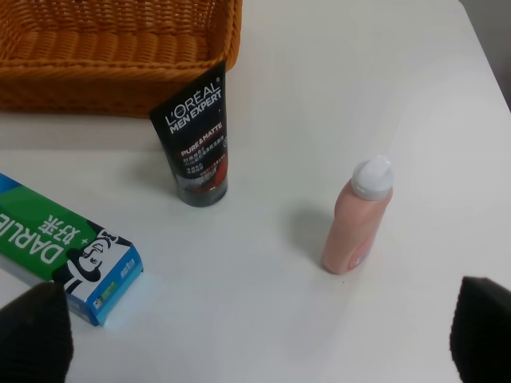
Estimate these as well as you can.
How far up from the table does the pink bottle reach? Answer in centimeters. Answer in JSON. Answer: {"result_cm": 11.3}
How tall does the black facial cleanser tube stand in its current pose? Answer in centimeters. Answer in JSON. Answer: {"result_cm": 12.4}
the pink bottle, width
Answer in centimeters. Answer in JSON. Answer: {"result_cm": 3.6}
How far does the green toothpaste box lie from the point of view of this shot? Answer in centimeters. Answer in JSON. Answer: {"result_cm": 37.7}
